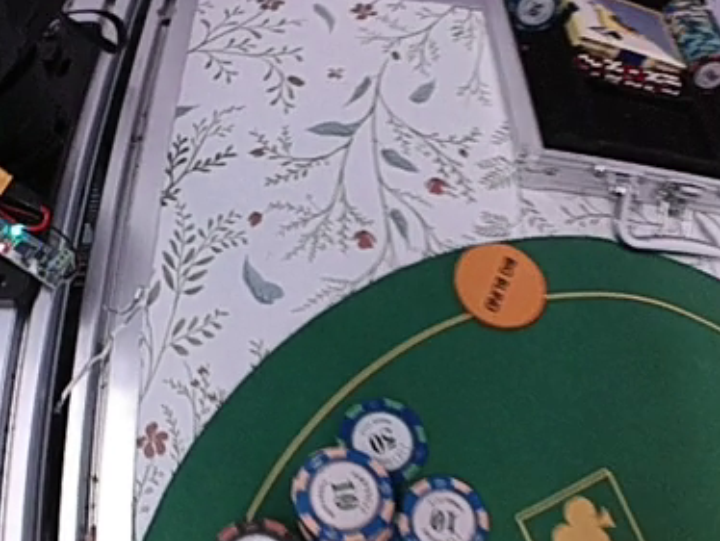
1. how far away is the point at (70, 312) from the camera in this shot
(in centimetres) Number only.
30.8
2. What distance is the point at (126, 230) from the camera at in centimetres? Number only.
33.1
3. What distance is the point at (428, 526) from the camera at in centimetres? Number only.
26.5
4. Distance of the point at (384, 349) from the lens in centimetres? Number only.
30.7
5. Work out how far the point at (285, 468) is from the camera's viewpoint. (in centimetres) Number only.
27.2
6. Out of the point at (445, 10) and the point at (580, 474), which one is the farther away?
point at (445, 10)
